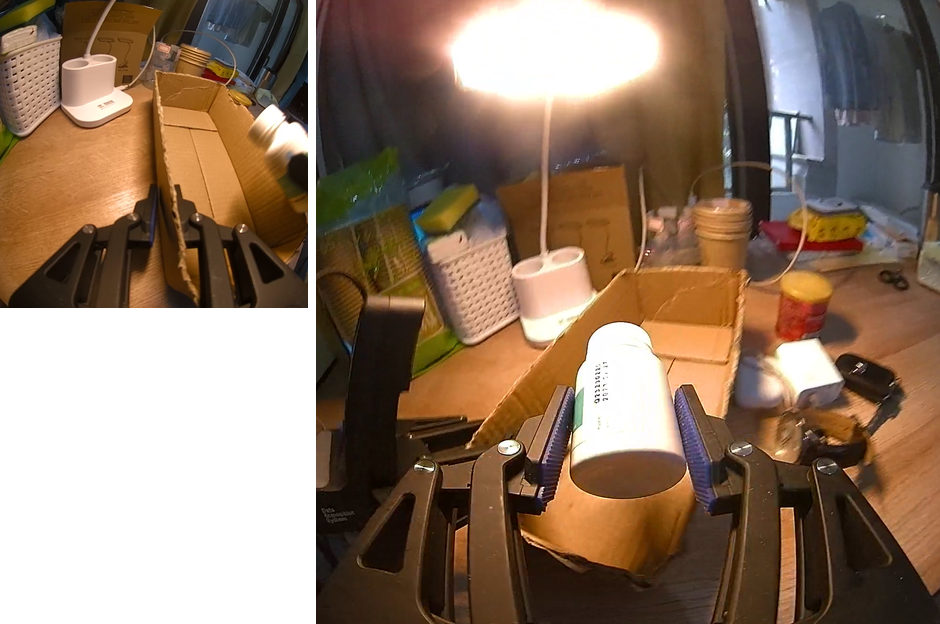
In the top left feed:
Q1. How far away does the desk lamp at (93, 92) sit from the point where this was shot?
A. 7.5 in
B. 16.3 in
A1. A

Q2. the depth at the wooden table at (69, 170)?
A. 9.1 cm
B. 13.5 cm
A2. B

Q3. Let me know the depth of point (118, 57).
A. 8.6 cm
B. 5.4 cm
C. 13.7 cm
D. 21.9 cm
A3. D

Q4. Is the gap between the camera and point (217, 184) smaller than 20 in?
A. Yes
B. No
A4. A

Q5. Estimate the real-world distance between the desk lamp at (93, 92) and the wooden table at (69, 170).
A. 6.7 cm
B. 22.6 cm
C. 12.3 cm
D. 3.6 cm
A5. C

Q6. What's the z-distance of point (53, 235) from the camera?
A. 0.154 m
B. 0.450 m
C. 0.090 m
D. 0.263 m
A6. C

